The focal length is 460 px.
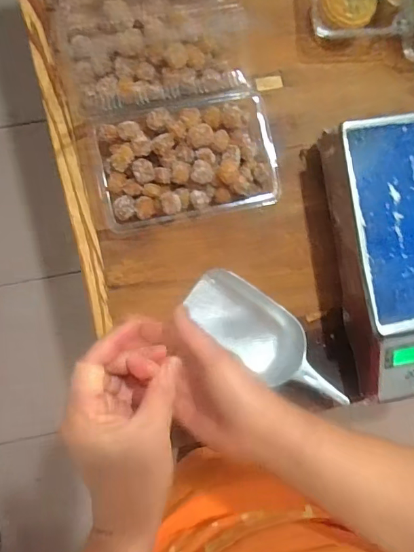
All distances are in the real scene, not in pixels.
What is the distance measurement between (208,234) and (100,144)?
0.543 ft

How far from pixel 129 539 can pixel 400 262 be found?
37.2 centimetres

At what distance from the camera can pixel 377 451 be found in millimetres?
309

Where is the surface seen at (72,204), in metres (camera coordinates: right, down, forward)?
(-0.163, -0.087, 0.569)

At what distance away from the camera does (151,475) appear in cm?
30.1

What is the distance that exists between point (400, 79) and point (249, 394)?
0.48 metres

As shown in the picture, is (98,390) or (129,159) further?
(129,159)

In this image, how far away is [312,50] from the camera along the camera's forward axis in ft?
1.94

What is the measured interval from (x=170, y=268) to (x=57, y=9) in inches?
12.50

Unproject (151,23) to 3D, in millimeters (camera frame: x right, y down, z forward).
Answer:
(-62, -283, 527)

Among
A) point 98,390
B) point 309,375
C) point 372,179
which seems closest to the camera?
point 98,390

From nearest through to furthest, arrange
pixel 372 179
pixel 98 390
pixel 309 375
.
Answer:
pixel 98 390 < pixel 372 179 < pixel 309 375

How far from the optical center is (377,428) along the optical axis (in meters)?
1.24

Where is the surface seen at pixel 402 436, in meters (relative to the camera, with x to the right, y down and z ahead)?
(0.540, 0.442, 1.237)

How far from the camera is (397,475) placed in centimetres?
30.3

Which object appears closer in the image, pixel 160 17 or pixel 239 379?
pixel 239 379

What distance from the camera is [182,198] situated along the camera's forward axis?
1.805 feet

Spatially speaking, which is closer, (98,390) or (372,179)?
(98,390)

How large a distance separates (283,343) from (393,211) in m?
0.20

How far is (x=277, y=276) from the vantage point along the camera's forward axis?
597 millimetres

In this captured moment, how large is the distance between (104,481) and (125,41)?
45.9cm

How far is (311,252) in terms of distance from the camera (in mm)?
588

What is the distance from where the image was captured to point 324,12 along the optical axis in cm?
54.4
